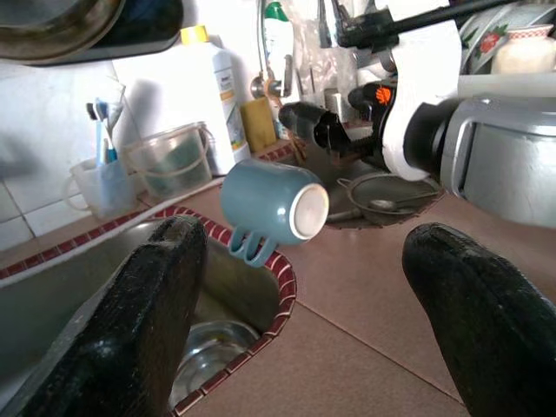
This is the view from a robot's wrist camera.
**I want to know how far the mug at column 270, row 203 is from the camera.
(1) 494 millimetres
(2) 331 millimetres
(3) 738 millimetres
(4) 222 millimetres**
2

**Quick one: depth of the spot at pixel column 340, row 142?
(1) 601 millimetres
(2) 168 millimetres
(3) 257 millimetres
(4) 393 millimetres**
3

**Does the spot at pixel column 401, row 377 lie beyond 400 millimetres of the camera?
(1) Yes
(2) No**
2

